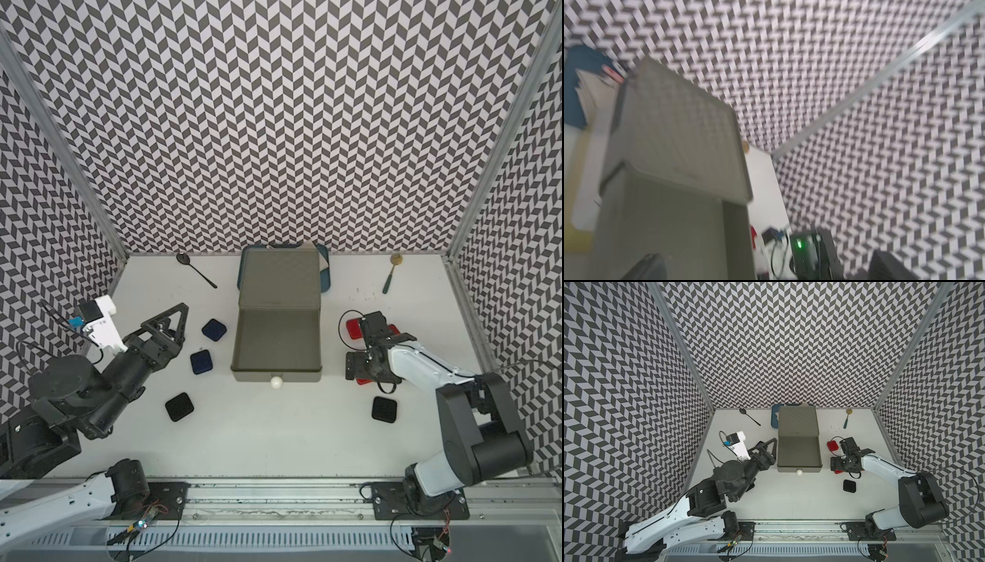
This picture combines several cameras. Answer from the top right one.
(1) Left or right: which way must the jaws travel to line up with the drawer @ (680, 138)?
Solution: left
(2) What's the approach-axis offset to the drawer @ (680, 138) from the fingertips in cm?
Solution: 25.1
